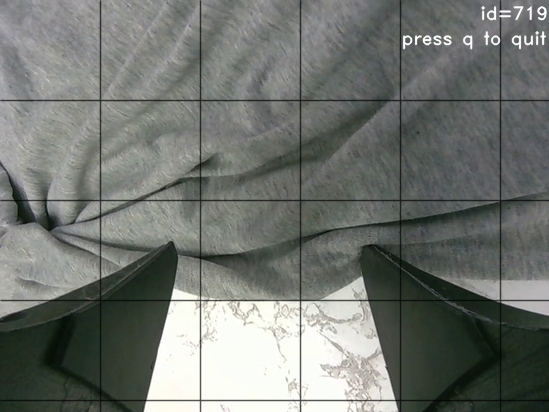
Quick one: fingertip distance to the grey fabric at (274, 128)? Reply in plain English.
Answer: That's about 54 mm.
